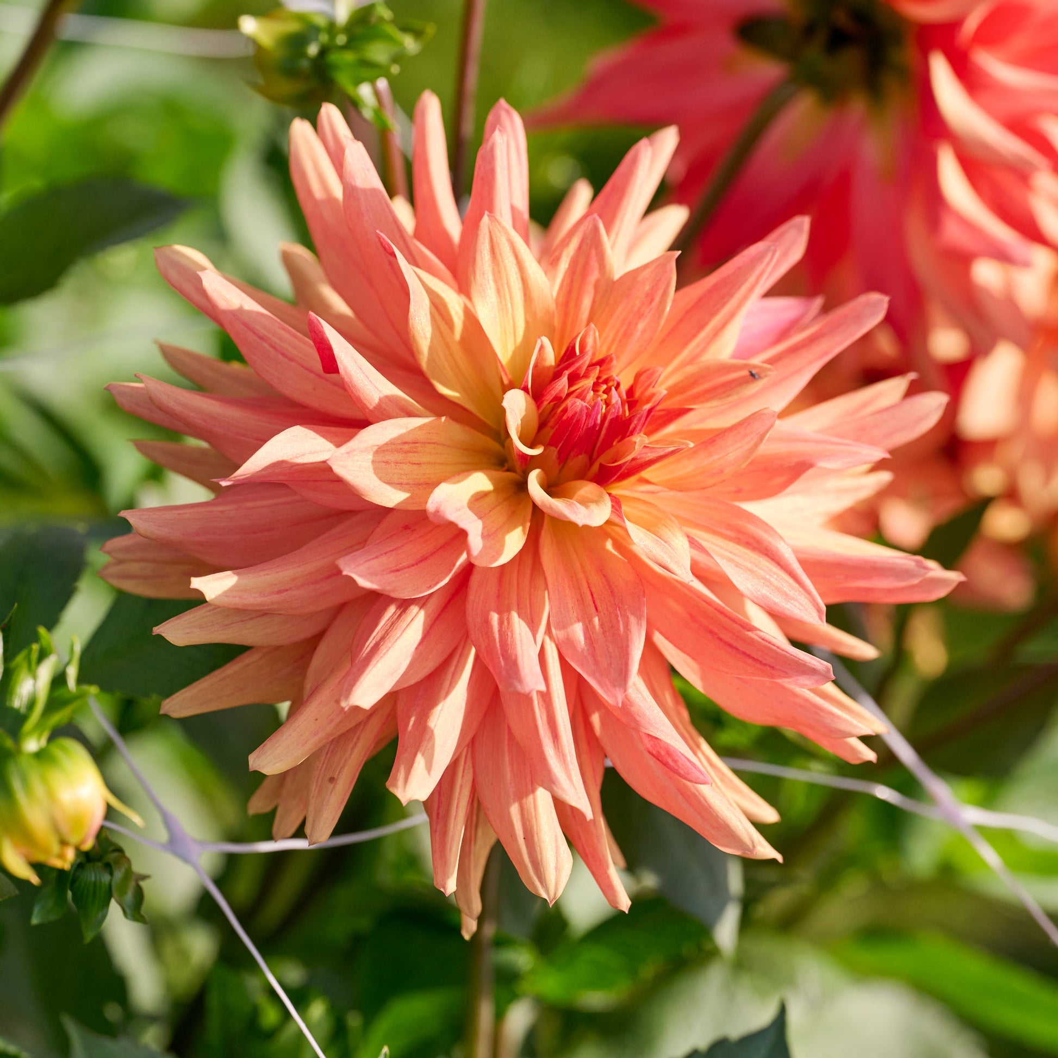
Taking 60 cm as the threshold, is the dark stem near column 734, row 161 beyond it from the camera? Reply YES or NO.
NO
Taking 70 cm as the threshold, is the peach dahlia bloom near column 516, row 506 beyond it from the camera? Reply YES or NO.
NO
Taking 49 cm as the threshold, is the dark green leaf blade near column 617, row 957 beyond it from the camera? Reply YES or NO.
NO
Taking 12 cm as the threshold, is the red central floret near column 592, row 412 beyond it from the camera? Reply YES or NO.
YES
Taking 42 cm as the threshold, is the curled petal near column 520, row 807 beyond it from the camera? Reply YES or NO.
NO
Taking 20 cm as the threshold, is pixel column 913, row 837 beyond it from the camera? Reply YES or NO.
YES
